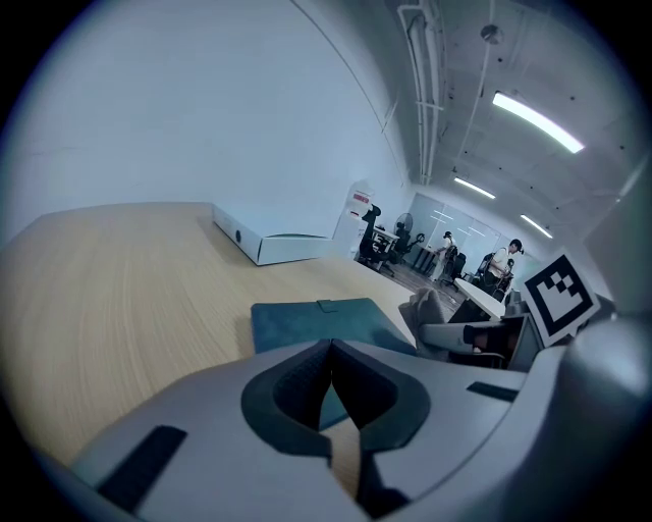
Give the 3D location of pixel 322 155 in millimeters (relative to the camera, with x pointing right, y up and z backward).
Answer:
(-53, 927, -1162)

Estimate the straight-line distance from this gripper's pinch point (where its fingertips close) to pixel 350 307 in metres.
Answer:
0.135

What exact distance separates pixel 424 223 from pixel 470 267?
6.856 feet

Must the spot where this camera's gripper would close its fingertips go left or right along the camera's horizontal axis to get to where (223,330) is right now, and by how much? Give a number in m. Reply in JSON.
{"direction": "left", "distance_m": 0.126}

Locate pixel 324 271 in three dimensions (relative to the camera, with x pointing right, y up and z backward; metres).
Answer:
(-0.010, -0.020, -0.376)

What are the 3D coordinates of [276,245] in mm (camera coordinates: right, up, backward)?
(-105, 37, -300)

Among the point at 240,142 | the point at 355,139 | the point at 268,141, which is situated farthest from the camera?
the point at 355,139

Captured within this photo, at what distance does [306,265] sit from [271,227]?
12.0 centimetres

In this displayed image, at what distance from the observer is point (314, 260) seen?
0.418 metres

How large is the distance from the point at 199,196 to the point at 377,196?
2640 millimetres

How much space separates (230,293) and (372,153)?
2.295 m

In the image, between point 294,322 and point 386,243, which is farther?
point 386,243

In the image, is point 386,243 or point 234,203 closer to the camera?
point 234,203

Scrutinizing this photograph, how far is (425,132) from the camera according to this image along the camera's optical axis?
1950 millimetres

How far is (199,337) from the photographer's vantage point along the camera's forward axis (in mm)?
124

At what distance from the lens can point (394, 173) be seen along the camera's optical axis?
9.133ft

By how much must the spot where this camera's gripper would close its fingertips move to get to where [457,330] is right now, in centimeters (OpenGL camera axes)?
(12.9, -1.8, -1.7)

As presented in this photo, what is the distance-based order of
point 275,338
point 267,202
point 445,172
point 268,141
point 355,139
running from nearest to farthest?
point 275,338
point 268,141
point 267,202
point 355,139
point 445,172

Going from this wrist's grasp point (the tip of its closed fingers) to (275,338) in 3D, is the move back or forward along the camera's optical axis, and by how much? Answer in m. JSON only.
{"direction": "forward", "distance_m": 0.037}

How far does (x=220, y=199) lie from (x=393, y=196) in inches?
143.95

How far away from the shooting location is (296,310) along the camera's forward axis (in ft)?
0.637

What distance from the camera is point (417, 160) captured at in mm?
3409

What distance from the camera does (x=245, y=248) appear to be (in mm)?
301

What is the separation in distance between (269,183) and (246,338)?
103.7cm

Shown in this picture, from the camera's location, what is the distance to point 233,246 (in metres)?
0.331

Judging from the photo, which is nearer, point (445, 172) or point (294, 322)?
point (294, 322)

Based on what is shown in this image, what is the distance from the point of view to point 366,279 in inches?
16.45
